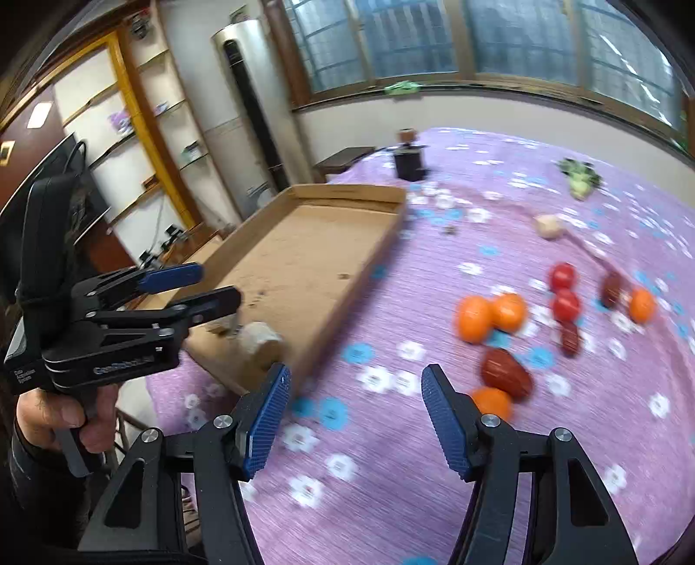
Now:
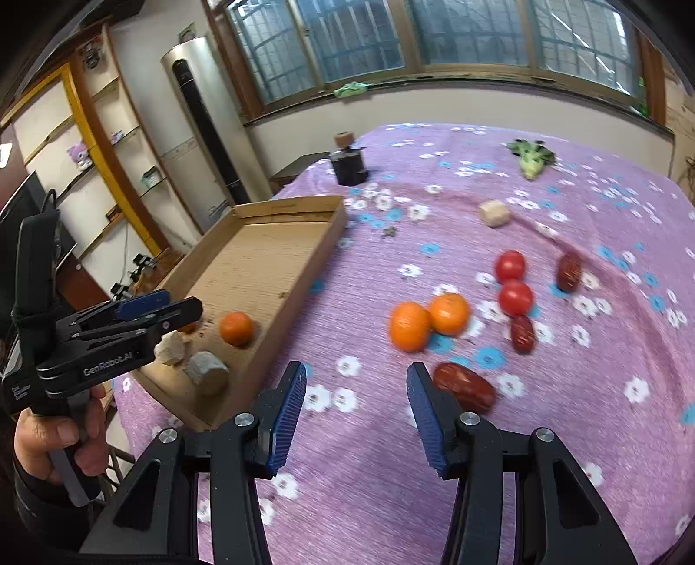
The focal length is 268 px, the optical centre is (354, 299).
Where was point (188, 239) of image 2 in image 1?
[224, 216]
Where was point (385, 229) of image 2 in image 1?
[446, 227]
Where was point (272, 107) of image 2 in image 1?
[320, 96]
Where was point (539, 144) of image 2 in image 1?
[587, 166]
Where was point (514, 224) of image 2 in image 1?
[565, 239]
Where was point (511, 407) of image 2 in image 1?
[557, 404]
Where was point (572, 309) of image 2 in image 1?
[611, 324]
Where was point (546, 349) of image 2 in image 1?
[588, 356]
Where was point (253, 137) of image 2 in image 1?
[299, 124]
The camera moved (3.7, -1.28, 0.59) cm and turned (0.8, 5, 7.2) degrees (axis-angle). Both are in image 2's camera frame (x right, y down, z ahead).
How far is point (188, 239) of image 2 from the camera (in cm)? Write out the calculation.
Match in image 1: (224, 216)
Lens distortion: too large to triangulate
Depth by eye: about 184.7 cm
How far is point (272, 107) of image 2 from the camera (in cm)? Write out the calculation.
Match in image 1: (320, 96)
Lens distortion: too large to triangulate
Depth by eye: about 159.5 cm
